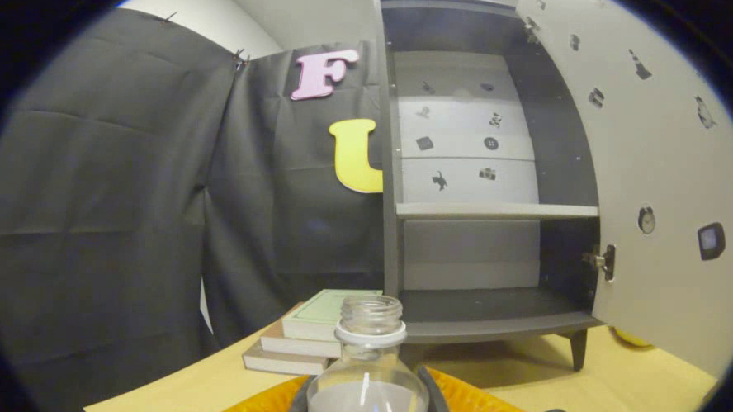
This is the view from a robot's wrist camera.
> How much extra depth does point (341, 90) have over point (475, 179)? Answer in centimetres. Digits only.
36.8
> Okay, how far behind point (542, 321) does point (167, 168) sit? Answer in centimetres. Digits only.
44.6
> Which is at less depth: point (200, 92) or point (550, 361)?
point (550, 361)
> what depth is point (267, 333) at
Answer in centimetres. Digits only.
46.5
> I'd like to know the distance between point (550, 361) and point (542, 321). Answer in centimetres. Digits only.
18.7
